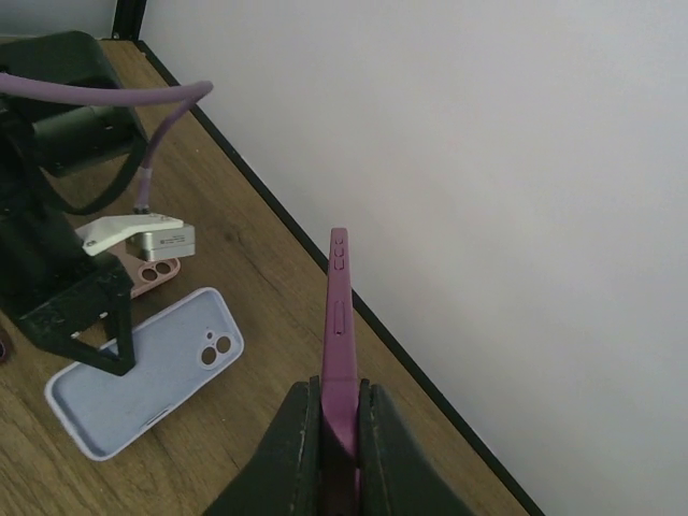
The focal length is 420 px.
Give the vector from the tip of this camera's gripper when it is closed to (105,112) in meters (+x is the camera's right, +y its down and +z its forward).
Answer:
(-0.134, -0.116, 0.138)

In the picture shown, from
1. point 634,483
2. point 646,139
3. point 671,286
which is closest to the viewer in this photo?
point 646,139

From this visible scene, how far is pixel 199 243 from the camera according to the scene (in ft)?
1.70

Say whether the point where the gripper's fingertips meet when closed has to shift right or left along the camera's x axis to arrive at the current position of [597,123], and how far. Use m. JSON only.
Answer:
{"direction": "right", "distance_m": 0.235}

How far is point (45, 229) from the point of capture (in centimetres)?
25.6

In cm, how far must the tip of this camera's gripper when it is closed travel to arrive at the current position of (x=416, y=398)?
50.1

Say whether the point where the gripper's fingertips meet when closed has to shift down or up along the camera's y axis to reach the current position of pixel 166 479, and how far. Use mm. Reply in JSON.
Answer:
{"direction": "down", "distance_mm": 158}

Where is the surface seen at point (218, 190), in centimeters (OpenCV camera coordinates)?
(-17.2, -9.4, 58.4)

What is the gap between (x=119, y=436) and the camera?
328 mm

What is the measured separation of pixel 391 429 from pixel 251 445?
39.1 centimetres

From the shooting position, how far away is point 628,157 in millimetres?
381

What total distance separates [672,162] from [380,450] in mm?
429

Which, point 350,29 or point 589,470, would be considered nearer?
point 350,29

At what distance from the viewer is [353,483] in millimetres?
72

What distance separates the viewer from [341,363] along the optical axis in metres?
0.09

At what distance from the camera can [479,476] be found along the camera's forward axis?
0.54 metres

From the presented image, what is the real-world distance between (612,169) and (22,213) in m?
0.47

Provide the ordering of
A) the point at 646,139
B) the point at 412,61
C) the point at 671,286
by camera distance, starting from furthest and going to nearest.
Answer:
the point at 412,61
the point at 671,286
the point at 646,139

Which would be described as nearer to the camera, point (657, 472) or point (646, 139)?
point (646, 139)

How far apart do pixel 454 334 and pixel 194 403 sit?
13.27 inches

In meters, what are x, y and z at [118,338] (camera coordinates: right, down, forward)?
(-0.169, 0.061, 0.316)

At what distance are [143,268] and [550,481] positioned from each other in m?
0.59

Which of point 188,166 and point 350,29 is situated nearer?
point 350,29

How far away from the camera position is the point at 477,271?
510 millimetres

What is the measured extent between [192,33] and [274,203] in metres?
0.29

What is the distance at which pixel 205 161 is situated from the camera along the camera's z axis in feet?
1.98

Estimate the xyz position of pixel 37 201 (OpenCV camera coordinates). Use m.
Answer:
(-0.185, -0.034, 0.252)
